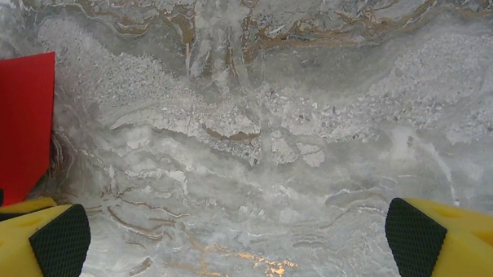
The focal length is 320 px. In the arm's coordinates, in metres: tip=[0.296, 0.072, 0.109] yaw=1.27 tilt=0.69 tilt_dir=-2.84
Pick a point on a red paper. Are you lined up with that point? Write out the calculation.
Red paper: at (12, 90)
Spot straight below the gripper: (309, 174)
Offset right in the image: about -0.265 m
Offset up in the image: about 0.067 m
Image right, in the arm's axes = (cos(yaw), sin(yaw)) = (cos(1.27), sin(1.27)) = (0.296, 0.955)
Image up, in the arm's axes = (-sin(yaw), cos(yaw)) = (-0.955, 0.296)
Move = offset right * image right + offset up * image up = -0.265 * (0.296, 0.955) + 0.067 * (-0.955, 0.296) = (-0.142, -0.233) m
New position = tip + move = (0.296, 0.072) + (-0.142, -0.233) = (0.154, -0.161) m
Distance to move = sqrt((-0.142)^2 + (-0.233)^2) = 0.273 m
Lined up (within 0.02 m)? 0.273 >= 0.02, so no
